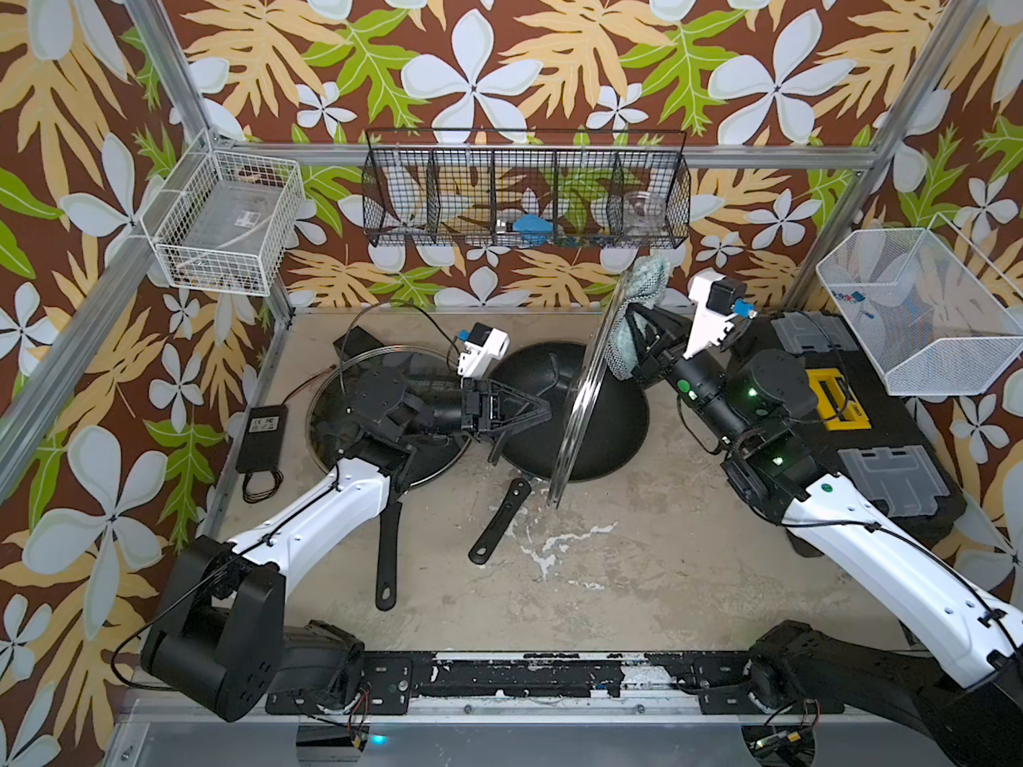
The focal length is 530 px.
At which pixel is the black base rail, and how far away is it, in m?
(720, 683), 0.757 m
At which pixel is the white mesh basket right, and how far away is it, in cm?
(934, 317), 83.4 cm
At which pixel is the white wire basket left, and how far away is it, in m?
(227, 223), 0.873 m
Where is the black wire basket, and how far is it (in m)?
(498, 190), 0.993 m
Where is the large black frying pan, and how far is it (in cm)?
(397, 410), 58.0 cm
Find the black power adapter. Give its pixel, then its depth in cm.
(263, 441), 100.0 cm
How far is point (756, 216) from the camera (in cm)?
108.1
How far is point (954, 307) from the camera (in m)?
0.794
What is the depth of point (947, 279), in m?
0.807
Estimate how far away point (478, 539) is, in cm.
78.3
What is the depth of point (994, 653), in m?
0.401
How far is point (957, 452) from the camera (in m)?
0.794
